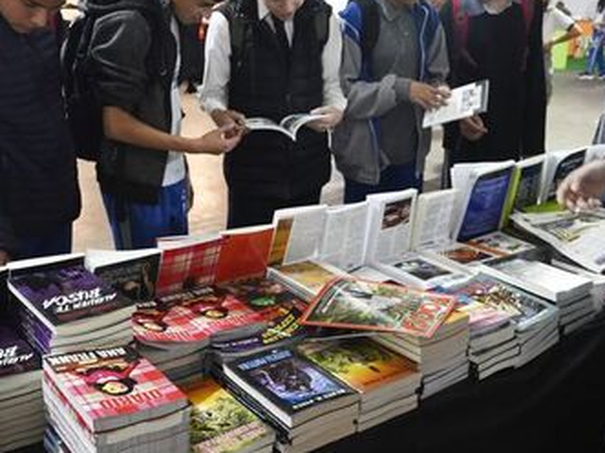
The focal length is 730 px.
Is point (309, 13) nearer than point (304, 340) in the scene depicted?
No

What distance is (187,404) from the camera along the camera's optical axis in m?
1.17

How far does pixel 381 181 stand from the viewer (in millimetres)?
2816

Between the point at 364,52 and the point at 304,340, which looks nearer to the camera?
the point at 304,340

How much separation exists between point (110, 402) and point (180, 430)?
118 millimetres

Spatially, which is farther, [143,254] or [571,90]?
[571,90]

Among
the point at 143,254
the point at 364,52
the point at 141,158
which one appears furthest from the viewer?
the point at 364,52

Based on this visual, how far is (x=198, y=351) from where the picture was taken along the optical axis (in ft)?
4.73

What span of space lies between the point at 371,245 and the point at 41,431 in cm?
92

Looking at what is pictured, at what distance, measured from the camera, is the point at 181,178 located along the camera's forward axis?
7.24 ft

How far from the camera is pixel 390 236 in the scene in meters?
1.91

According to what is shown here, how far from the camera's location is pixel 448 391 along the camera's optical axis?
1534 mm

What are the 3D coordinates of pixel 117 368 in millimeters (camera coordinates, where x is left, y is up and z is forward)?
(304, -232, 1230)

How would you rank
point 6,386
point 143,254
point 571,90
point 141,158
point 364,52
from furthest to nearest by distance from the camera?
1. point 571,90
2. point 364,52
3. point 141,158
4. point 143,254
5. point 6,386

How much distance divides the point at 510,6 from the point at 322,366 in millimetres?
2151

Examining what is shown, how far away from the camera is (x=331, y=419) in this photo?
52.5 inches

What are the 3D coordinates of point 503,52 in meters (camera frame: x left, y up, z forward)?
(-0.85, 0.74, 3.03)

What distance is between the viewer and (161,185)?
2.09 metres

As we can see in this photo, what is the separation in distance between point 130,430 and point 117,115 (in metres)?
1.04

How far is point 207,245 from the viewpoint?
5.32 ft

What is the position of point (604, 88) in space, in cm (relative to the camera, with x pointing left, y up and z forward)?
(-479, 219, 1142)

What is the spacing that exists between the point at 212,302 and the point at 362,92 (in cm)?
115

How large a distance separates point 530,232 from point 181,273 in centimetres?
111
